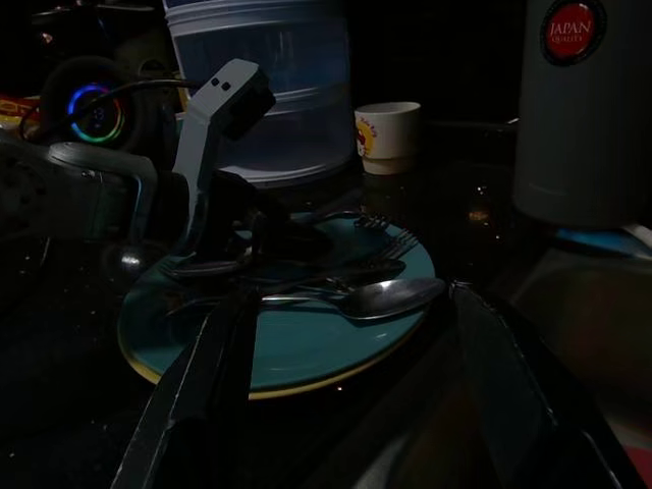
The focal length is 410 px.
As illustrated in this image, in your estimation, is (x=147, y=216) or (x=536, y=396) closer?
(x=536, y=396)

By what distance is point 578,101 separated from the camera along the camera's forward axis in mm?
317

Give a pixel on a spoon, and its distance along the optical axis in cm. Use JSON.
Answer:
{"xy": [382, 300], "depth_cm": 25.3}

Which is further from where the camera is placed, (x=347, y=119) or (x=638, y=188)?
(x=347, y=119)

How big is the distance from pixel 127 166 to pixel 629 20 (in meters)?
0.345

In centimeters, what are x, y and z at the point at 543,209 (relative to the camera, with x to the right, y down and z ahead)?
(19.6, -2.6, 36.9)

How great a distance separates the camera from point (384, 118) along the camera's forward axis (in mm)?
508

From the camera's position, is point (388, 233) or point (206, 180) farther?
point (388, 233)

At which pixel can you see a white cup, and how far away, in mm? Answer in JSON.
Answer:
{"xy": [386, 136], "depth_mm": 517}

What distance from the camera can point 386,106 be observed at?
56.8 cm

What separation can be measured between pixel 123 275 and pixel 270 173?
0.247 meters

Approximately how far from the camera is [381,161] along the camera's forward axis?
538 mm

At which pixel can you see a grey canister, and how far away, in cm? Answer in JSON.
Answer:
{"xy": [585, 112], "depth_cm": 31.7}

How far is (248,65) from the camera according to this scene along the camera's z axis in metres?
0.267

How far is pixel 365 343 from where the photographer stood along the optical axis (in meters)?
0.221

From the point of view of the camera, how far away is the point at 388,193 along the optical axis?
0.487 metres

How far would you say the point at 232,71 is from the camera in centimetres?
27.0

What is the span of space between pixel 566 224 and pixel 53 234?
38.9cm

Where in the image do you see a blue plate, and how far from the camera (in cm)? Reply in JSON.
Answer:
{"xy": [306, 350], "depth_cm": 23.1}

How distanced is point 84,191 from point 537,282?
13.83 inches

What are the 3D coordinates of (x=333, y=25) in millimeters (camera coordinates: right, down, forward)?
(10, -270, 523)
